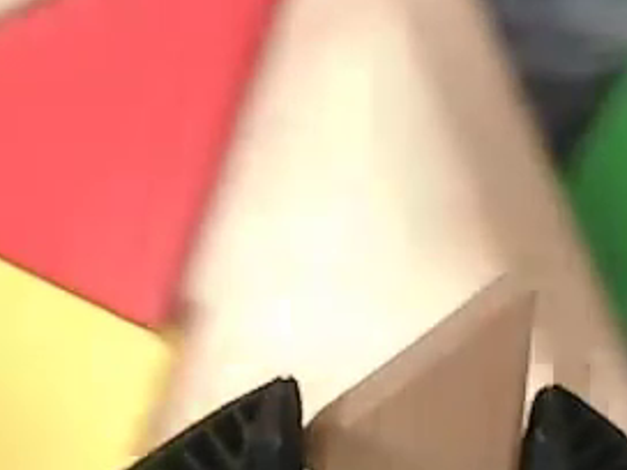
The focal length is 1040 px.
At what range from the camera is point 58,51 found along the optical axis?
163 millimetres

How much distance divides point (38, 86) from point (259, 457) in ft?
0.27

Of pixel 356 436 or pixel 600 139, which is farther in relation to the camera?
pixel 600 139

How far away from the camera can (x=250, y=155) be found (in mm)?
163

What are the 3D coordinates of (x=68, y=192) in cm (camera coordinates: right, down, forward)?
(-3.9, -0.7, 16.8)

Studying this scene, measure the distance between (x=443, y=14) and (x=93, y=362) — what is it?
0.08 meters

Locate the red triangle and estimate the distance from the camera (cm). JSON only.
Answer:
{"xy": [70, 127], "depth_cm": 16.5}

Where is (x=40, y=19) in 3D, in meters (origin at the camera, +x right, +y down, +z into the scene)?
(-0.042, -0.033, 0.163)

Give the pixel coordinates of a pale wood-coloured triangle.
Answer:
[439, 441]

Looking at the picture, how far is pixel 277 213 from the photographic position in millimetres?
164

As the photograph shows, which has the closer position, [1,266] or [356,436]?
[356,436]

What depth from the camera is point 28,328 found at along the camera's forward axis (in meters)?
0.17

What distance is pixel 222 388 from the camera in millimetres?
173

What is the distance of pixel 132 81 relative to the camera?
160mm

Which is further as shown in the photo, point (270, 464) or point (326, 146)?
point (326, 146)

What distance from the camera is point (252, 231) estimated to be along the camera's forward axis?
0.543 feet

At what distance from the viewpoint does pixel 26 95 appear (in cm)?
16.6

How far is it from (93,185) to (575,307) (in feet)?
0.25

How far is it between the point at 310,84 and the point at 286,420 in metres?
0.06
